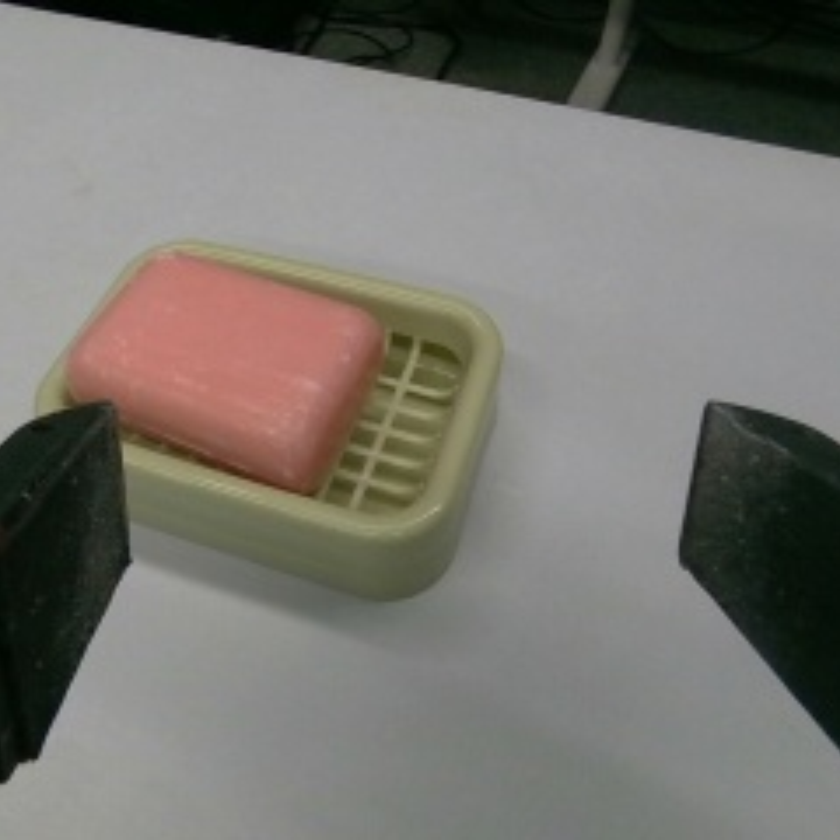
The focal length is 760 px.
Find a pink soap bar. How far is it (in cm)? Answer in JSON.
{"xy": [232, 358], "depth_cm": 20.0}
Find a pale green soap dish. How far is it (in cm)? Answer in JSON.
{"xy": [365, 533], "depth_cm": 18.4}
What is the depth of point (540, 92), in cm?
144.6
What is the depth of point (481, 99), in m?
0.34
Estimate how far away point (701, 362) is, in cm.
24.9
